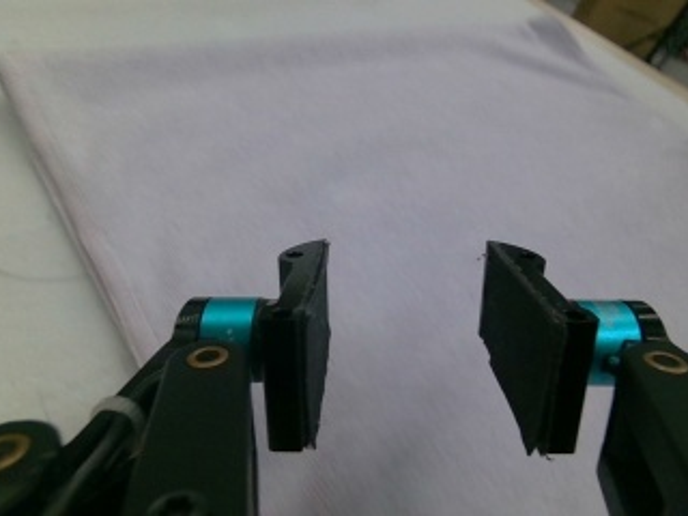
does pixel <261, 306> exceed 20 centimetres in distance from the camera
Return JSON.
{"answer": false}
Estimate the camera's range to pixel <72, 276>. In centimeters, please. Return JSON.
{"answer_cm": 14.1}
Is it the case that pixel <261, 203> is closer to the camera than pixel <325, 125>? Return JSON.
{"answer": true}
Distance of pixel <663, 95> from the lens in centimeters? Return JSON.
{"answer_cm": 38.2}
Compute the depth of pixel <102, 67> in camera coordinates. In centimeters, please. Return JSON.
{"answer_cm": 21.4}
